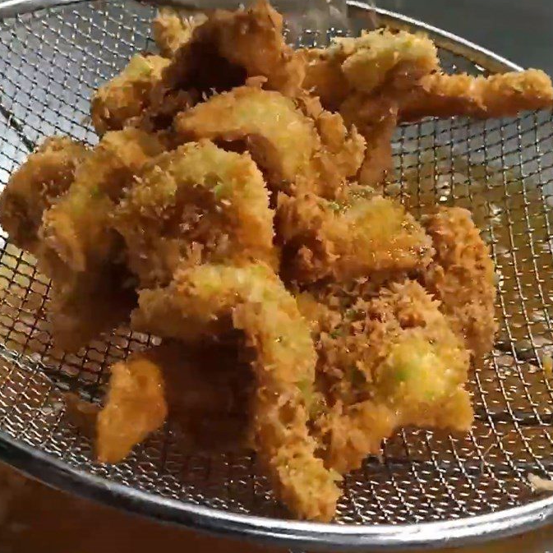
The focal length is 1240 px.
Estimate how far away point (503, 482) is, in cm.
46.7
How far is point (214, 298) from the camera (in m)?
0.40
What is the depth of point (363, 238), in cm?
44.3
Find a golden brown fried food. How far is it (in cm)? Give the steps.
Pixel: (270, 365)
Edges: (199, 266), (334, 508)
Size in pixels = sqrt((334 - 199)^2 + (508 - 266)^2) = 277 px
Physical size ≈ 9.0 cm
Distance from the camera = focal length * physical size / size in pixels = 1240 * 9.0 / 277 = 40.3 cm
